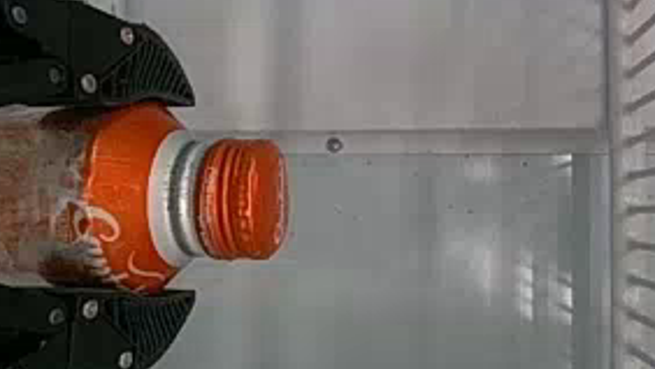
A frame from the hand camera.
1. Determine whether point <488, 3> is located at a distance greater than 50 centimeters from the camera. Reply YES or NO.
NO.
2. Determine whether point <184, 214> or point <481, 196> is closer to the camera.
point <184, 214>
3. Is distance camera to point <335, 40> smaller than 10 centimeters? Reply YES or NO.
NO.
